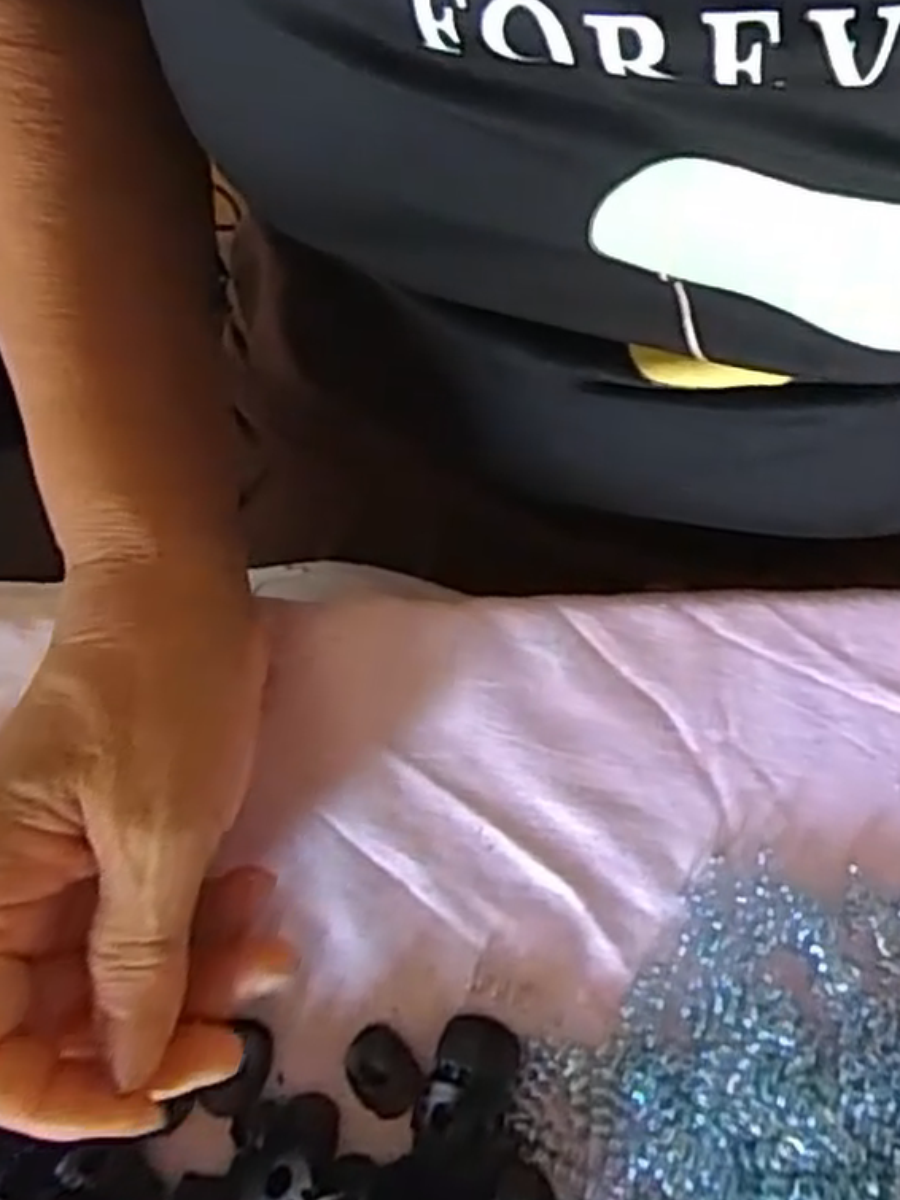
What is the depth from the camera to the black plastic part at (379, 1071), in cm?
28.7
